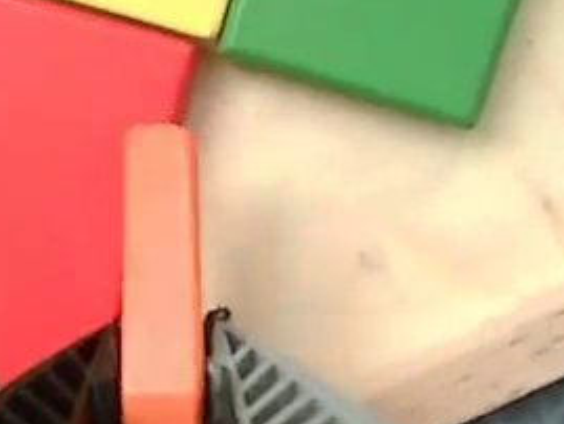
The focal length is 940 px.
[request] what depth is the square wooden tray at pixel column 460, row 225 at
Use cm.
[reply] The distance between the lens and the square wooden tray at pixel column 460, row 225 is 13.7 cm.
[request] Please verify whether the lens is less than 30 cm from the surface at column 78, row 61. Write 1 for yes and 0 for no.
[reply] 1
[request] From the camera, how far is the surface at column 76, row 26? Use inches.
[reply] The estimated depth of the surface at column 76, row 26 from the camera is 4.9 in.
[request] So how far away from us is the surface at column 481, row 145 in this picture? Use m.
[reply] The surface at column 481, row 145 lies at roughly 0.135 m from the camera.
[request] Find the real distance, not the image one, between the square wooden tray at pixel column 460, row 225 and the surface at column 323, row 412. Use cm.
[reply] A straight line from the square wooden tray at pixel column 460, row 225 to the surface at column 323, row 412 would be 4.2 cm long.
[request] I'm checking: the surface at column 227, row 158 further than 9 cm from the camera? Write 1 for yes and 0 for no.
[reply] 1
